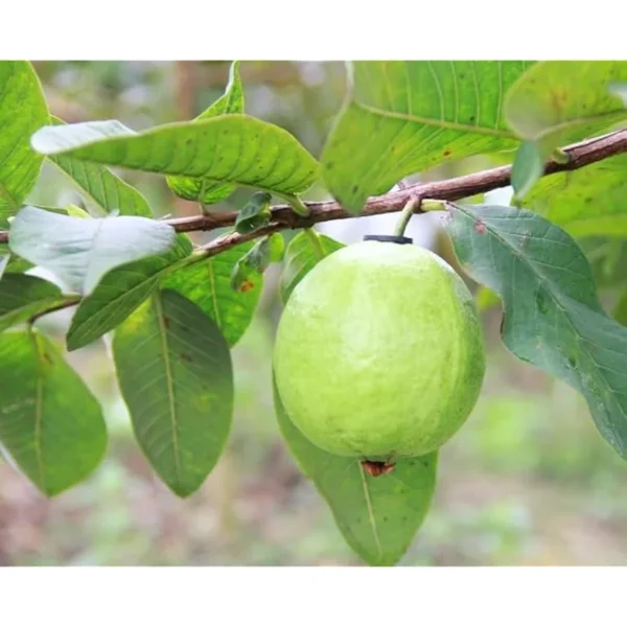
End to end, the fruit stem at (405, 215) spans about 0.018 m.
A ruler laid along the green leaf at (191, 149) would read about 0.102 m.
Between the fruit stem at (405, 215) and the green leaf at (191, 149), the distance is 0.098 m.
